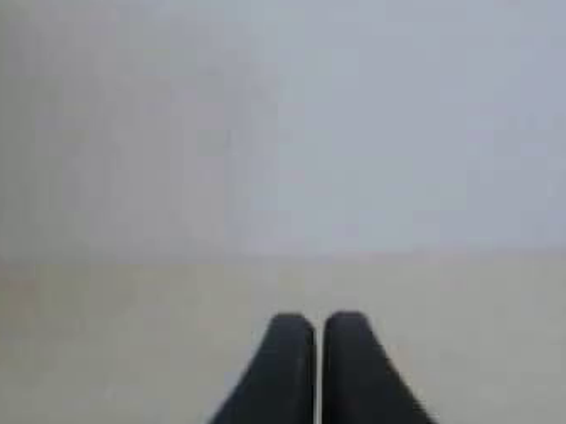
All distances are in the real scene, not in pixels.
How distant is the point at [167, 125] from the point at [467, 406]?
Answer:
12.0 inches
Tell me how far into the scene the point at [467, 406] sits, measured from the camera.
Answer:
20.2 inches
What's the camera depth reading for the point at [297, 98]?
Answer:
25.1 inches
